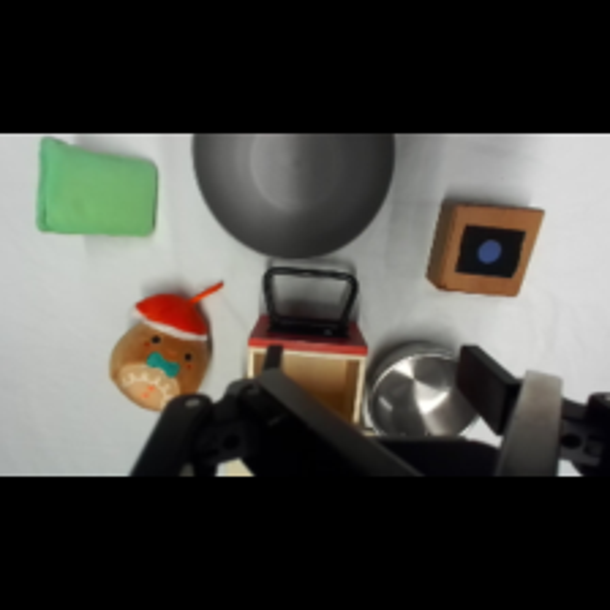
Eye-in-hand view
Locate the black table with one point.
no black table visible
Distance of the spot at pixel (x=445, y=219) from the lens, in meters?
0.34 m
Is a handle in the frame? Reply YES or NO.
YES
